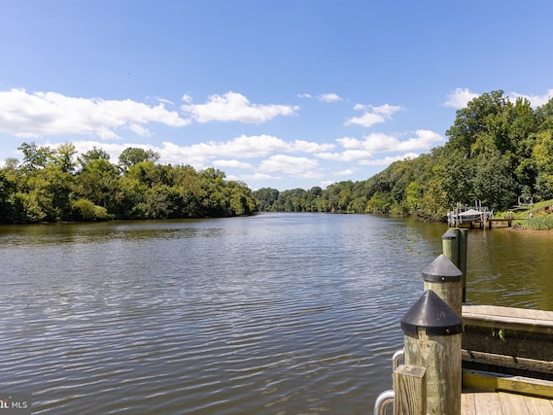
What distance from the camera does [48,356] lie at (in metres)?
8.26

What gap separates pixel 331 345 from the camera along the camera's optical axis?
28.1 ft

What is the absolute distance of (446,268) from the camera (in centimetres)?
514

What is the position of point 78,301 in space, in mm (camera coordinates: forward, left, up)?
(12815, 6002, -2856)

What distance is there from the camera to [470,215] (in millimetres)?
49170

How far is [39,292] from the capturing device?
1434cm

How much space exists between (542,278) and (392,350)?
10.7 meters

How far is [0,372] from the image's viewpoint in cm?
751

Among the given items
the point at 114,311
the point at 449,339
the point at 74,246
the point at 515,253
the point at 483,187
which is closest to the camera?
the point at 449,339

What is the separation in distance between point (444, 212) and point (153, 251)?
49419mm

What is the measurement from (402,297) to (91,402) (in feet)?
30.4

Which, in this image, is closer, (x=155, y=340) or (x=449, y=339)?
(x=449, y=339)

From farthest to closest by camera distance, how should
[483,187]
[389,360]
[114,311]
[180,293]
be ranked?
[483,187], [180,293], [114,311], [389,360]

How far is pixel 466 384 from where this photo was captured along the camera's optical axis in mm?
5324

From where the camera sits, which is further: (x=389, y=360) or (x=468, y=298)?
(x=468, y=298)

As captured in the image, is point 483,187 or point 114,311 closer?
point 114,311

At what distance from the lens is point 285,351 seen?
326 inches

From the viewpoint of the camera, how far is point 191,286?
15.3 metres

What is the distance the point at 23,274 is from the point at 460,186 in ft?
185

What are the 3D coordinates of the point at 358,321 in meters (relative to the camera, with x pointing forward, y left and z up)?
(10.27, -1.98, -2.76)

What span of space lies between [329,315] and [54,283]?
430 inches

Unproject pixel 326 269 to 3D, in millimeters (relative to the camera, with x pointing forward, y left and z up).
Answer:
(18898, -2209, -2775)

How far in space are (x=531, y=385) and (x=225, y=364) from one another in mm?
4759
